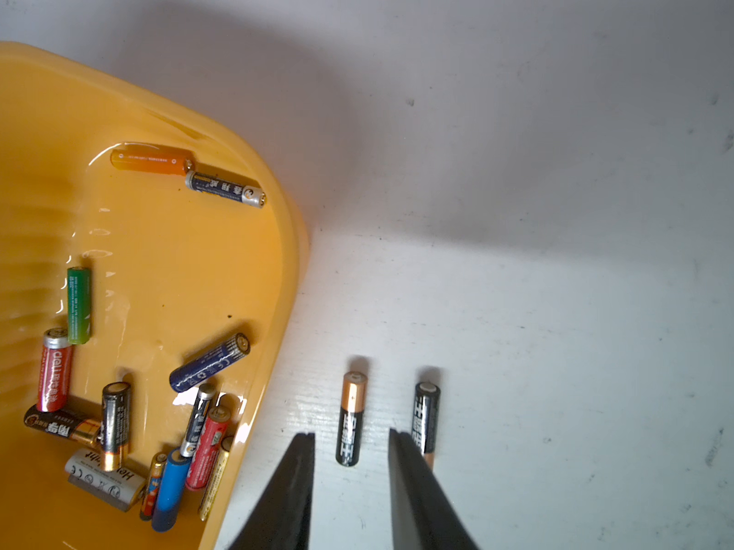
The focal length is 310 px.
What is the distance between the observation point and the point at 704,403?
175 mm

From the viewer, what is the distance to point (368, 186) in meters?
0.166

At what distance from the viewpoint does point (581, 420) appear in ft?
0.585

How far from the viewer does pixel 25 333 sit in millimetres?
170

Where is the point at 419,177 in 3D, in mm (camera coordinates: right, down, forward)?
(27, -48, 165)

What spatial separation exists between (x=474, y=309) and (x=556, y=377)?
0.057 metres

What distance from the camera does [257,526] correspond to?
0.061 meters

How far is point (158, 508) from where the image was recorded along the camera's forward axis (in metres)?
0.179

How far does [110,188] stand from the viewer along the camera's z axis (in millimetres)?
168

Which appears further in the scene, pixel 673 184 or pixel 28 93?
pixel 673 184

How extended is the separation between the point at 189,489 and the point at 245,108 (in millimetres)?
215

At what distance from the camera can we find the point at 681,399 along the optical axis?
0.574ft

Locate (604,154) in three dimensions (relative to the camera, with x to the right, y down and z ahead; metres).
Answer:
(0.117, -0.056, 0.161)

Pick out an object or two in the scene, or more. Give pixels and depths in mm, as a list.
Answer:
- rounded plastic storage box (2,143): 129 mm
- black-and-copper battery (352,418): 169 mm
- green cylindrical battery (79,305): 171 mm
- red silver-capped battery (55,369): 174 mm
- dark blue battery (209,362): 168 mm

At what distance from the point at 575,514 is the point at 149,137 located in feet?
1.021

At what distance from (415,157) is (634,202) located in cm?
11.0
